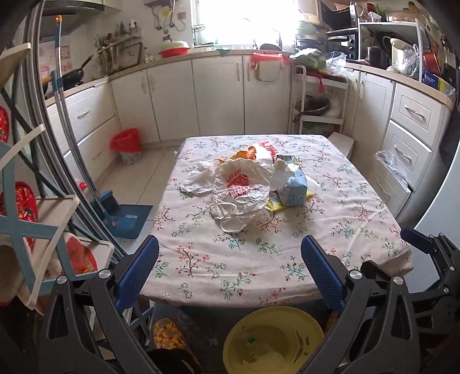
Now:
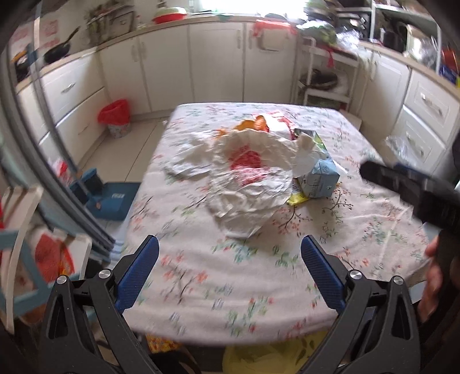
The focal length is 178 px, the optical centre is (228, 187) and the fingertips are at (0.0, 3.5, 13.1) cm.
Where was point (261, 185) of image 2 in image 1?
[247, 196]
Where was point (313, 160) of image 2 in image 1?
[286, 177]
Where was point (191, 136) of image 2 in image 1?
[198, 164]
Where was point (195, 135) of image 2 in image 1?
[201, 164]
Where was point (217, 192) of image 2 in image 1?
[217, 203]
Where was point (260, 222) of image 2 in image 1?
[246, 221]
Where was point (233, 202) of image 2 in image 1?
[228, 209]
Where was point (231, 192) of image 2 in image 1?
[227, 202]
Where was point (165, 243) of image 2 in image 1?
[180, 238]
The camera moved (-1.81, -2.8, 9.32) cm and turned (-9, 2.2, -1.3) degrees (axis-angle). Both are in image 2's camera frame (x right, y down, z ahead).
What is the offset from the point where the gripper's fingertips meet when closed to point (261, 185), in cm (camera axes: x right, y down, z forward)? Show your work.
Same point in image 1: (247, 196)
Lens distortion: small
Without the rotation = (247, 196) rotated by (9, -2.2, 1.3) degrees = (240, 168)
Shift in x = 240 - 261 = -21 px
Pixels from centre = 240 - 228 = 12 px
Depth = (focal length × move right - pixels from centre × move ahead) / shift = (178 × (-1.81) - 12 × 9.32) / (-21) = (-322.18 - 111.84) / (-21) = -434.02 / (-21) = 20.7 cm
Right of the camera = (x - centre x) × depth / focal length = (261 - 228) × 20.7 / 178 = 3.8 cm
Down from the camera = (y - centre y) × depth / focal length = (185 - 187) × 20.7 / 178 = -0.2 cm
Offset = (right, down, depth) - fingertips = (3.8, -0.2, 20.7) - (0.0, 3.5, 13.1) = (3.8, -3.7, 7.6) cm
Between the fingers? no
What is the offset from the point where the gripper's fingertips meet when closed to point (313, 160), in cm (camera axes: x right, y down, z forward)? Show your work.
Same point in image 1: (286, 177)
Lens distortion: too large to triangulate
Estimated depth ≈ 20.6 cm
Right of the camera ≈ 10.8 cm
Down from the camera ≈ -3.4 cm
Offset = (right, down, depth) - fingertips = (10.8, -3.4, 20.6) - (0.0, 3.5, 13.1) = (10.8, -6.9, 7.5) cm
Between the fingers? no
